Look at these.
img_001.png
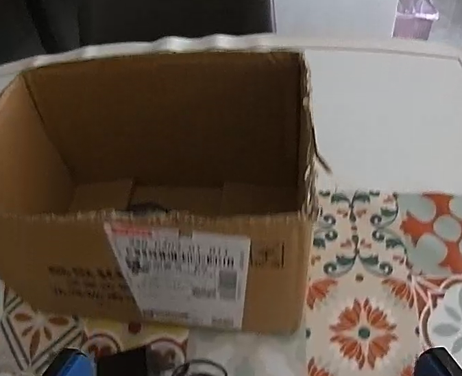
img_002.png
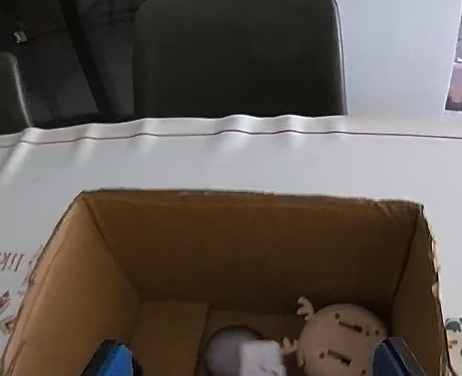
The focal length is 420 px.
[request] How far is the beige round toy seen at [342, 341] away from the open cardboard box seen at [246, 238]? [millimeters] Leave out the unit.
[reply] 102
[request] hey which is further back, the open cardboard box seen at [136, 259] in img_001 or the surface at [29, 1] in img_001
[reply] surface at [29, 1] in img_001
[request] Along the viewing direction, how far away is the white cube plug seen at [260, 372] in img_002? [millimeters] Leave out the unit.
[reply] 282
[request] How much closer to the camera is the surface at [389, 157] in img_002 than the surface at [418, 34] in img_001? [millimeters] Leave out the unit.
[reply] 1176
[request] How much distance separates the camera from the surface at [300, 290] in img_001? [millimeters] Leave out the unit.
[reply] 241
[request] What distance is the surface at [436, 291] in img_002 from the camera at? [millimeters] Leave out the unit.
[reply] 192
